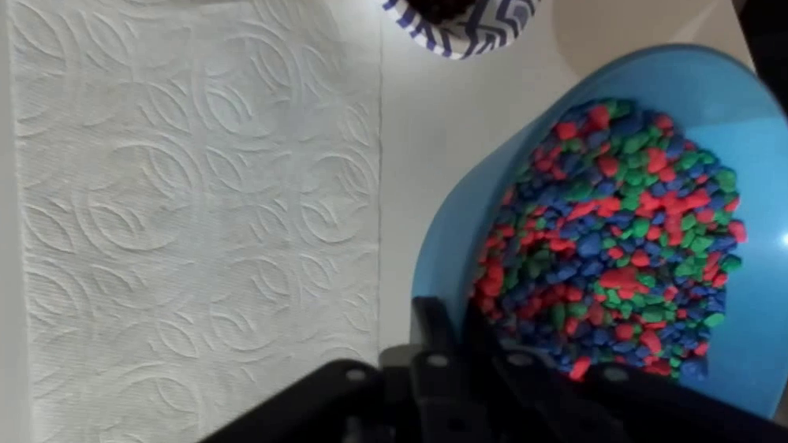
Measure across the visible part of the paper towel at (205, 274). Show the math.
Physical span ≈ 17.7 cm
Opposite edges: (26, 274), (376, 274)
Span in the image = 376 - 26 = 350 px
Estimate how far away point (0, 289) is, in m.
0.230
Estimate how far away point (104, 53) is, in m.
0.242
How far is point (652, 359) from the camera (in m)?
0.222
